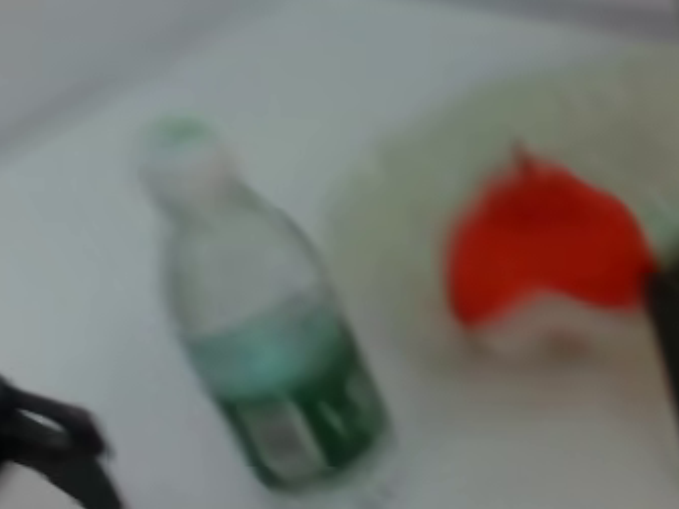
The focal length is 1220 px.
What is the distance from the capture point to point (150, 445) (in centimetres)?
56.2

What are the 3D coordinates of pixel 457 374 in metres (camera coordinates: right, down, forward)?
(0.051, 0.051, 0.530)

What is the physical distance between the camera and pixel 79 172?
0.837 metres

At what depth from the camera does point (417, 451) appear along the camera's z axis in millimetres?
501

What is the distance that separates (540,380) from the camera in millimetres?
511

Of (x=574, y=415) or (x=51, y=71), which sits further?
(x=51, y=71)

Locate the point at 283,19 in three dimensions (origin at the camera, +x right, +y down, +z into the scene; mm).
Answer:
(-44, -185, 950)

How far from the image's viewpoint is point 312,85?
2.731 ft

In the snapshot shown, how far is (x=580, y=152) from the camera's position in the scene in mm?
614

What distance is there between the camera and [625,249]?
51.0 centimetres

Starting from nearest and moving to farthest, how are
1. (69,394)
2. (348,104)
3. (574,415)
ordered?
(574,415) → (69,394) → (348,104)

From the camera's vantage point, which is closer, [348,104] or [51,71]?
[348,104]

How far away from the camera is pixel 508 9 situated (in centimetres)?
82.6

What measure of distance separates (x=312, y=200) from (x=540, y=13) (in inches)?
8.92

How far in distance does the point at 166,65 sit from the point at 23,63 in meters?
0.110

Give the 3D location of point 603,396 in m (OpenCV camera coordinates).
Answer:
(0.104, 0.056, 0.490)

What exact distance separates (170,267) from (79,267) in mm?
308

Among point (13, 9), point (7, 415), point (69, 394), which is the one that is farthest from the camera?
point (13, 9)

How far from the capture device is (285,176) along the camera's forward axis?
2.406 feet

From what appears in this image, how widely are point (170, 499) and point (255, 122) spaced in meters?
0.345

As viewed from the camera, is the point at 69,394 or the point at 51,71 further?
the point at 51,71

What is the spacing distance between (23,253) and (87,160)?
0.110 metres

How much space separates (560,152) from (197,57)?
0.409 meters
